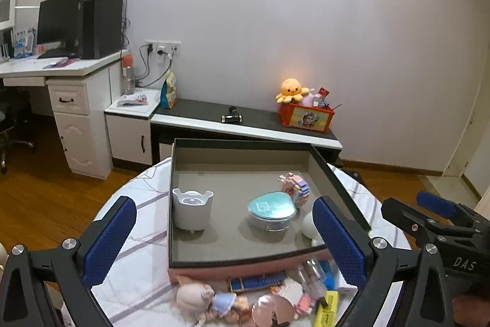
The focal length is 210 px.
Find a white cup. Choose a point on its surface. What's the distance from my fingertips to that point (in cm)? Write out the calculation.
Where the fingertips would meet: pixel (222, 191), depth ≈ 13.1 cm
White cup: pixel (192, 209), depth ≈ 26.2 cm
Ahead = object depth − fingertip depth = 26.2 − 13.1 = 13.1 cm
Right of the fingertips ≈ -3.8 cm
Down from the fingertips ≈ 5.9 cm
Total distance = √(ahead² + right² + down²) = √(13.1² + (-3.8)² + 5.9²) = 14.9 cm
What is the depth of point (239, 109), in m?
1.442
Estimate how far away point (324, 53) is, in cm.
127.7
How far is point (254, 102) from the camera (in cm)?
147.9
